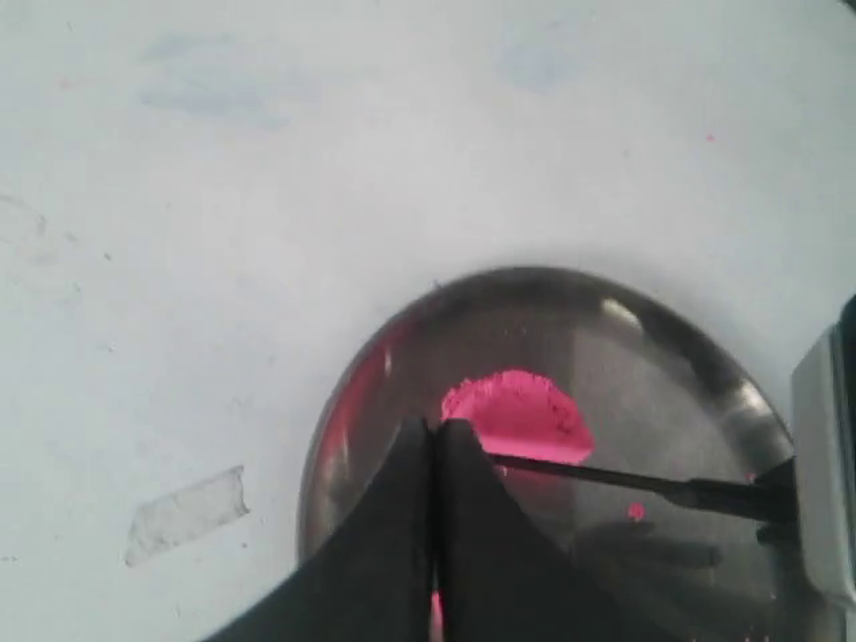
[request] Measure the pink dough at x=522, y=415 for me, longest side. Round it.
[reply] 7 cm.
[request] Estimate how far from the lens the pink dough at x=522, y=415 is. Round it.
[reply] 31 cm.
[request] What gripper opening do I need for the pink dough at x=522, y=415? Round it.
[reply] 4 cm.
